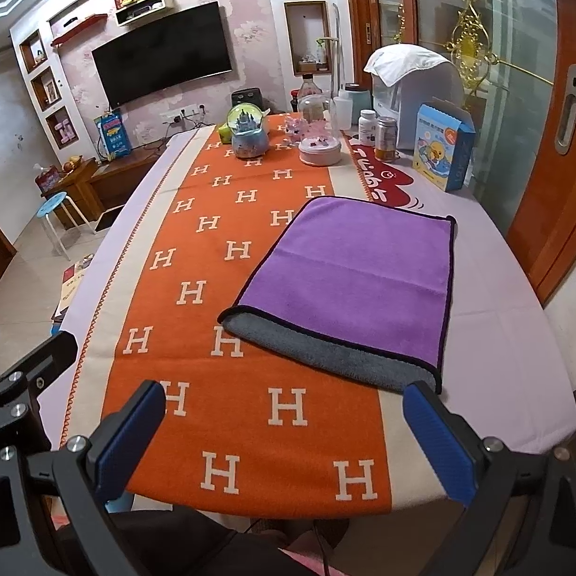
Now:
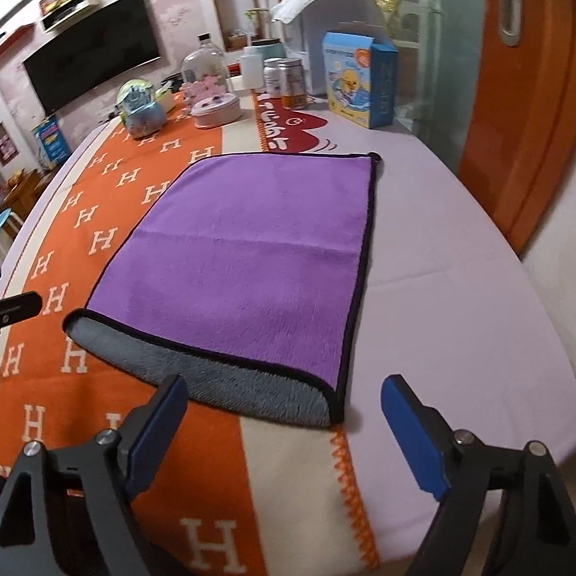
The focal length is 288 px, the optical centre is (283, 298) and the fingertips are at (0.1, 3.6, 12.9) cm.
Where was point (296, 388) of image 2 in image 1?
[419, 372]
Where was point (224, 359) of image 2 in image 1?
[375, 351]
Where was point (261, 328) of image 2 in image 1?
[391, 336]
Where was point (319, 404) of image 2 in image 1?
[431, 382]
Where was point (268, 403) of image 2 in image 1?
[402, 380]
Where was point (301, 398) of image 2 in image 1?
[422, 378]
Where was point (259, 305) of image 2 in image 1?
[389, 321]
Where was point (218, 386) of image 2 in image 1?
[370, 369]
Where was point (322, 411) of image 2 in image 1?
[432, 387]
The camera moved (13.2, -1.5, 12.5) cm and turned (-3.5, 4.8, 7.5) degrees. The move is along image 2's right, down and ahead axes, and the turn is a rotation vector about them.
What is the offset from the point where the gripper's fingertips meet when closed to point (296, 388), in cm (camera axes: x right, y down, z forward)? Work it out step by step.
Same point in image 1: (419, 372)
Lens distortion: too large to triangulate
Estimated depth ≈ 19.4 cm
Right of the camera ≈ 0.9 cm
Down from the camera ≈ 6.3 cm
From the fingertips = (right, down, depth) − fingertips = (0.9, 6.3, 19.4) − (0.1, 3.6, 12.9) = (0.8, 2.7, 6.5) cm
Between the fingers? no
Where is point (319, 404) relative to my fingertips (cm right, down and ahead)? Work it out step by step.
Same point in image 1: (431, 382)
Lens distortion: too large to triangulate
Estimated depth ≈ 18.7 cm
Right of the camera ≈ 2.5 cm
Down from the camera ≈ 7.3 cm
From the fingertips = (right, down, depth) − fingertips = (2.5, 7.3, 18.7) − (0.1, 3.6, 12.9) = (2.4, 3.7, 5.8) cm
Between the fingers? no
